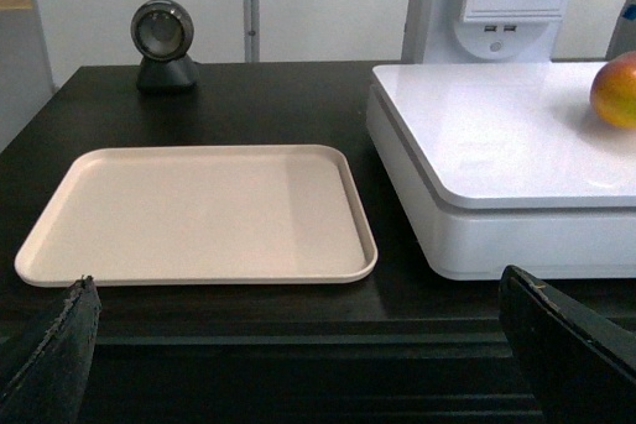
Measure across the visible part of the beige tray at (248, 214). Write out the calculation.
Actual size ~ 30.2 cm
Endpoints: (40, 217), (363, 213)
Apparent size = sqrt((363 - 40)**2 + (217 - 213)**2) = 323 px
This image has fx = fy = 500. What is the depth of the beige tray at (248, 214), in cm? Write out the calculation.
Distance from the camera = focal length * actual size / apparent size = 500 * 30.2 / 323 = 46.7 cm
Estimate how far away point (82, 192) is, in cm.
52.0
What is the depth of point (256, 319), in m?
0.373
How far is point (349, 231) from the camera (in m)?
0.450
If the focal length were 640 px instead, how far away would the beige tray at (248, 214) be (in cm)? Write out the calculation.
Distance from the camera = focal length * actual size / apparent size = 640 * 30.2 / 323 = 59.8 cm
